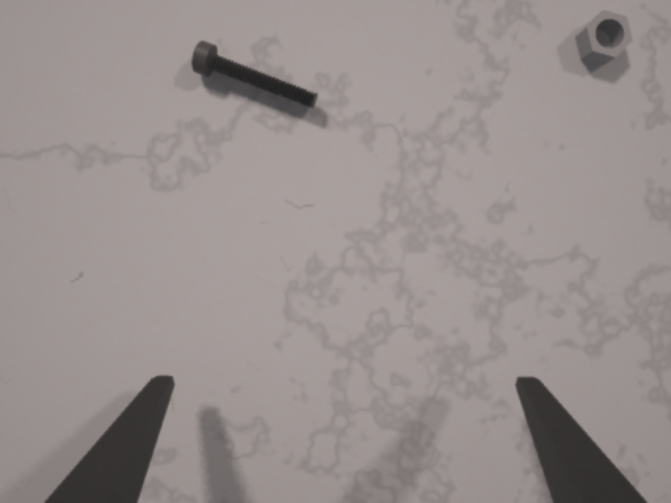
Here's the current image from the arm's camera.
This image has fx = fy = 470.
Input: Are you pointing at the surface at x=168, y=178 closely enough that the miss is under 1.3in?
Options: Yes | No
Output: No
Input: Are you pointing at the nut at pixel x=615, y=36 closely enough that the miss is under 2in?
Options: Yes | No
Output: No
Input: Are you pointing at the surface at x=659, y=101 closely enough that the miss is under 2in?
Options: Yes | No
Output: No
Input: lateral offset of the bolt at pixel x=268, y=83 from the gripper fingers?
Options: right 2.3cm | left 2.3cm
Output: left 2.3cm
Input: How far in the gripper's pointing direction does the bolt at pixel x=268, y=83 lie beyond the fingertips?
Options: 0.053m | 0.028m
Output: 0.053m
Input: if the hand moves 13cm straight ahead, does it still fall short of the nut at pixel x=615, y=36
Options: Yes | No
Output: No
